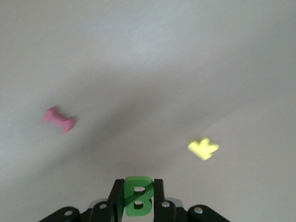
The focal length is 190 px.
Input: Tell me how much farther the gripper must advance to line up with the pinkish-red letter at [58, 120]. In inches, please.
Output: 2.6 inches ahead.
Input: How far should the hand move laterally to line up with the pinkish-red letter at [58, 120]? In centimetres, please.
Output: Roughly 9.7 centimetres to the left for the pinkish-red letter at [58, 120].
